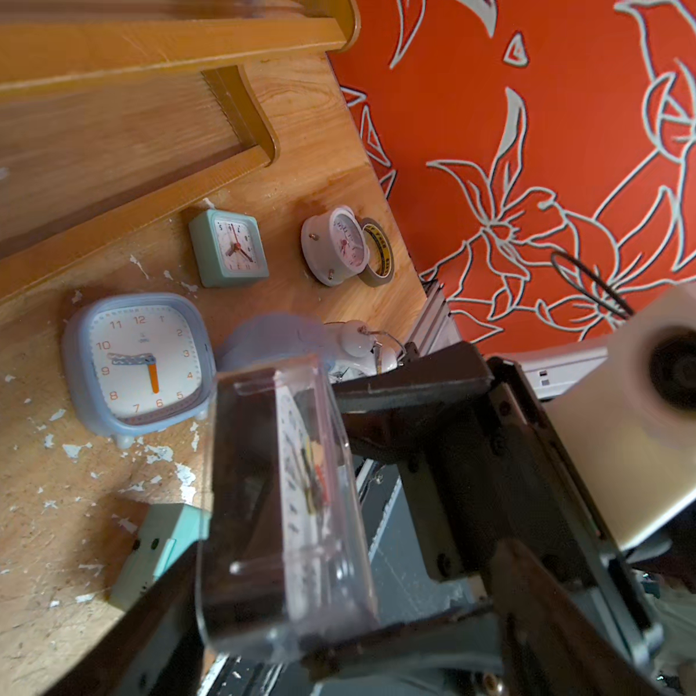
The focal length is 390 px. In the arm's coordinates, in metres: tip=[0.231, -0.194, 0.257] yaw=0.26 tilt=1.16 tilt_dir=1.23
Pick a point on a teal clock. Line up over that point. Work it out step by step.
Teal clock: pixel (223, 233)
Going straight down, the gripper lands at: (29, 528)
Offset right in the picture ≈ 0.082 m
Offset up in the picture ≈ 0.231 m
Picture right, in the arm's axes = (cos(yaw), sin(yaw)) = (cos(0.26), sin(0.26)) = (0.966, 0.257)
Picture up, in the arm's axes = (-sin(yaw), cos(yaw)) = (-0.257, 0.966)
Move = offset right × picture right + offset up × picture up = 0.082 × (0.966, 0.257) + 0.231 × (-0.257, 0.966) = (0.020, 0.244) m
Goal = tip + move = (0.231, -0.194) + (0.020, 0.244) = (0.251, 0.050) m
Length of the move = √(0.020² + 0.244²) = 0.245 m
Lined up before moving (within 0.02 m)? 0.245 ≥ 0.02, so no
